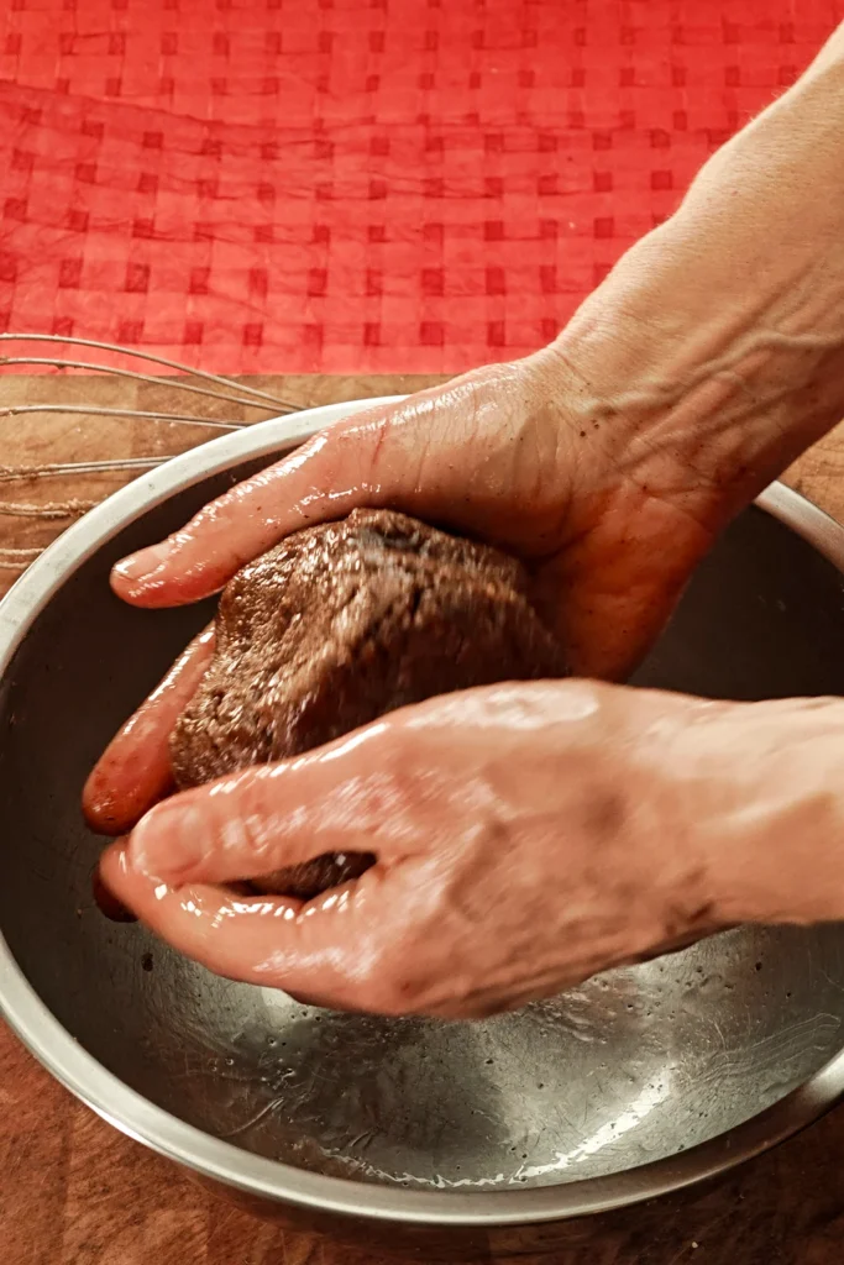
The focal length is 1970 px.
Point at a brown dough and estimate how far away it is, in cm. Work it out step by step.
Pixel: (354, 650)
Edges: (174, 760), (506, 556)
Span in pixels = √((506 - 174)² + (760 - 556)²) = 390 px
Actual span ≈ 10.0 cm
Distance from the camera = focal length × actual span / span in pixels = 1970 × 10.0 / 390 = 50.5 cm
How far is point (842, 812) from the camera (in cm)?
42.7
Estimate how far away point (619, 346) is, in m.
0.586
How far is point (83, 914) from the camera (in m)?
0.546
